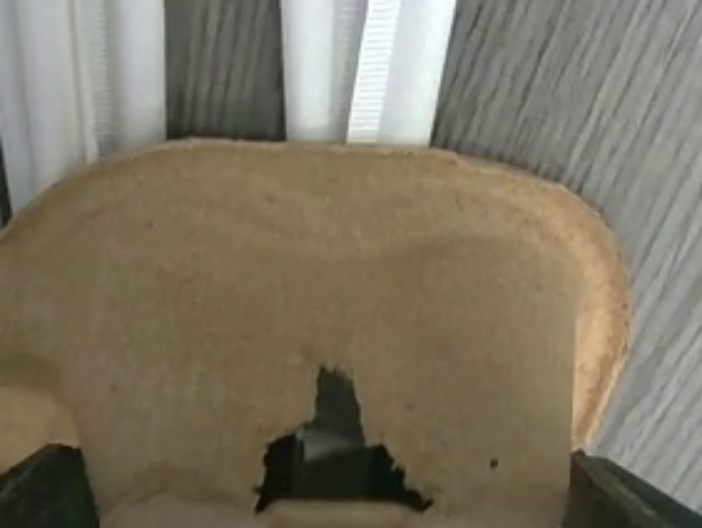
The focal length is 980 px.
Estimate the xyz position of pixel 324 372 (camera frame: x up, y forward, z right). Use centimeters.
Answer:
(-1.5, 13.2, -0.4)

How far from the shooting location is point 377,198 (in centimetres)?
14.0

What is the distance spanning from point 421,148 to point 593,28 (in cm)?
2.8

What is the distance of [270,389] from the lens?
0.423 feet

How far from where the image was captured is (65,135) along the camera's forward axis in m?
0.14

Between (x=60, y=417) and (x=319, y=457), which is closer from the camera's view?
(x=319, y=457)

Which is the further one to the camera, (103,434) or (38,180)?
(38,180)

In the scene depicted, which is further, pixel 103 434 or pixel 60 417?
pixel 60 417

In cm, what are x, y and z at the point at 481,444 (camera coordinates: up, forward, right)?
(-2.4, 12.7, 1.7)

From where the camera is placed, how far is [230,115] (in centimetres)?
14.4

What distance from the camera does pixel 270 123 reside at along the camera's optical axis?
14.5 centimetres

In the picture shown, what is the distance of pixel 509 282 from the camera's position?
139 millimetres

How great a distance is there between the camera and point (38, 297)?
13.7 centimetres

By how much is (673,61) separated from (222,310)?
71 millimetres

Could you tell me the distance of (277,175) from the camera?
138 mm

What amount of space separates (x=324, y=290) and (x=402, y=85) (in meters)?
0.03

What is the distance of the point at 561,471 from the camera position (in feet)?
0.42

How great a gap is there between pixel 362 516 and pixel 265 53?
65mm

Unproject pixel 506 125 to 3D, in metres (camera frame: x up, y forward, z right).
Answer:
(0.020, 0.144, 0.023)

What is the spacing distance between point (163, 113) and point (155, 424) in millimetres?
46

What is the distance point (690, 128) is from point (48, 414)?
0.346ft
